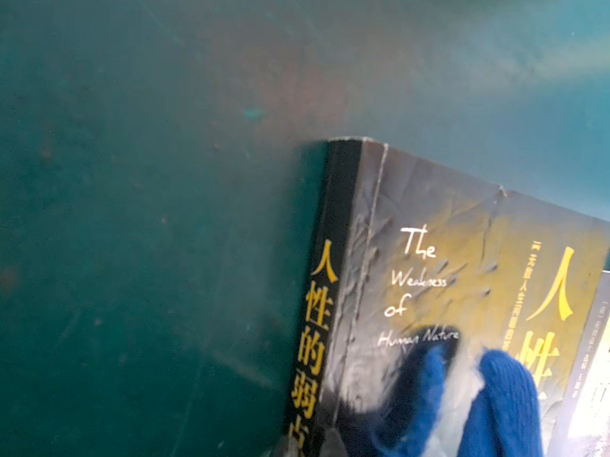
Q: Camera-to-point (604, 189) range in millimeters? Number only.
A: 230
Q: So how far away from us is point (399, 298) in this picture in millimeters? Number only.
A: 100
Q: quick check: point (335, 355) or point (524, 112) closer to cam?
A: point (335, 355)
Q: Given 50 mm, is point (19, 319) nearer the camera than that?
A: no
Q: Are the camera and point (32, 298) separated by more than 36 mm?
A: yes
Q: How far back from the lens is point (461, 33) in millimeters? Number only.
A: 114
Q: I'm wondering how far point (335, 355) is from point (399, 298). Measure in millimeters. Number only.
A: 24
